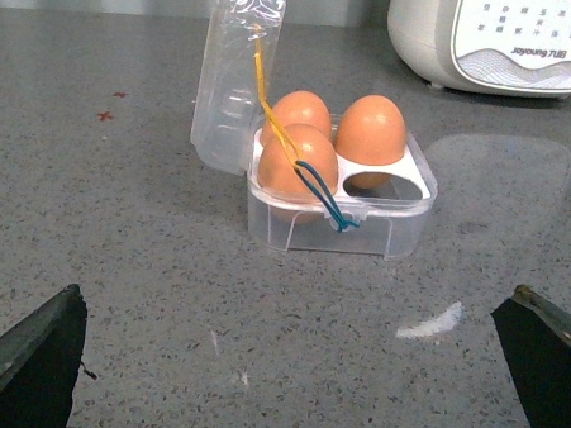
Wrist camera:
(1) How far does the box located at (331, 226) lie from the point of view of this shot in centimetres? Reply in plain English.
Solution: About 25.9 cm from the camera.
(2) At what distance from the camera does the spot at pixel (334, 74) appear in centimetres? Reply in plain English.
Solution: The spot at pixel (334, 74) sits about 52.6 cm away.
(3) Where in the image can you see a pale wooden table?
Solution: I don't see a pale wooden table.
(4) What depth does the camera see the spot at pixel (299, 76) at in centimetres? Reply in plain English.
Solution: Close to 51.0 cm.
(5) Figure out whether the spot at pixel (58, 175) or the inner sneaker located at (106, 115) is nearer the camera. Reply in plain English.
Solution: The camera can't see the inner sneaker from here.
